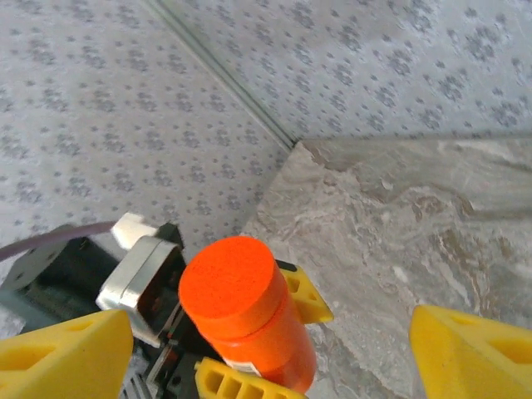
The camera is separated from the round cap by 0.15m.
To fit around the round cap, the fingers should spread 0.05m.
